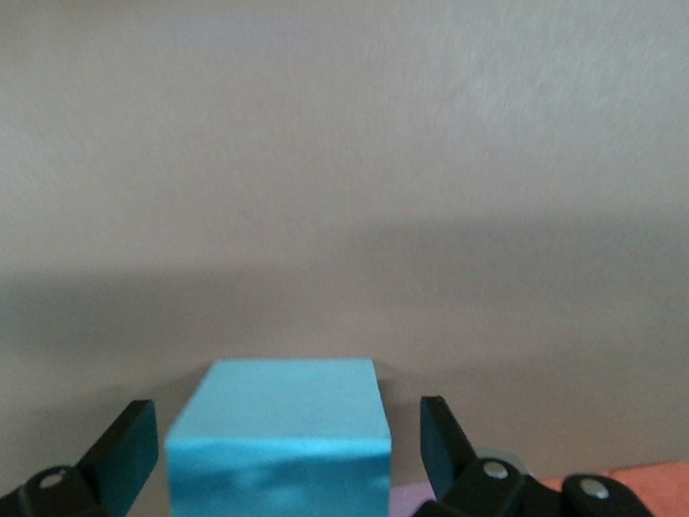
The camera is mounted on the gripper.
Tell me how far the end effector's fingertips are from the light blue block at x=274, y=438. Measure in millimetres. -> 42
